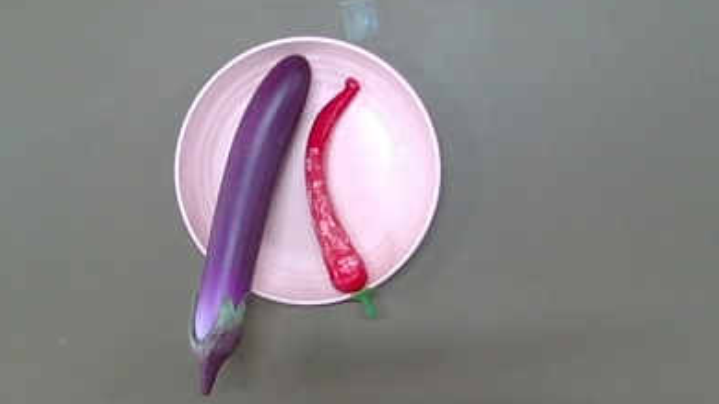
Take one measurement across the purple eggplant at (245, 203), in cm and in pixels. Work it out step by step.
Real size ≈ 22.9 cm
Edges: (201, 366), (285, 58)
Apparent size = sqrt((285 - 201)^2 + (366 - 58)^2) = 319 px
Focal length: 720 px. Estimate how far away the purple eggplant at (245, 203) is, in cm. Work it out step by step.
Distance = focal length * real size / apparent size = 720 * 22.9 / 319 = 51.7 cm
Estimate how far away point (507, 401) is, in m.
0.550
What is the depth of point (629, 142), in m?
0.532
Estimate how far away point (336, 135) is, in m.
0.543
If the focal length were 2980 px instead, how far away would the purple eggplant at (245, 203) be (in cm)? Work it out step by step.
Distance = focal length * real size / apparent size = 2980 * 22.9 / 319 = 213.9 cm
